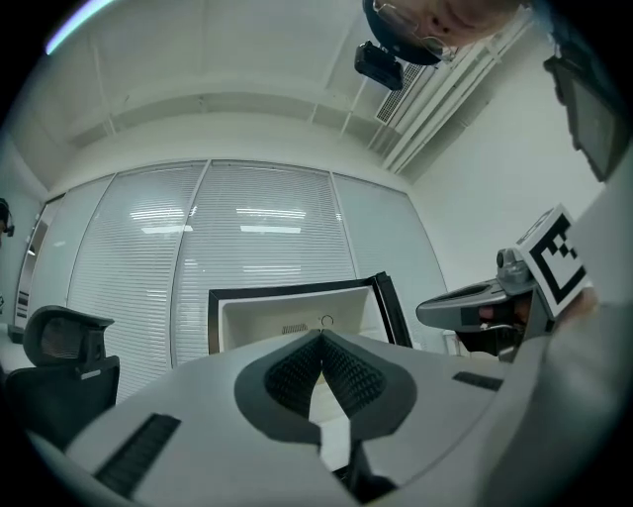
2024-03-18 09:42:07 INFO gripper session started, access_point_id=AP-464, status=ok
Query: What distance is the spot at x=191, y=177 from the camera at?
Result: Roughly 877 mm
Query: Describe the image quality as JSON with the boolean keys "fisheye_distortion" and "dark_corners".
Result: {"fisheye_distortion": true, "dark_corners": true}
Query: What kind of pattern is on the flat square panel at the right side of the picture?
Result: Black and white blocky marker pattern
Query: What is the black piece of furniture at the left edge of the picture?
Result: An office chair
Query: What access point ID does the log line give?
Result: The access point ID in the log line is AP-464.
Query: How much farther into the scene does the spot at x=299, y=254 lie than the spot at x=346, y=370?
Result: Roughly 846 mm
Query: How far is the spot at x=194, y=237 from where the picture was taken?
Result: Roughly 747 mm
Query: What distance is the point located at x=288, y=305 from the camera at?
Result: Roughly 371 mm
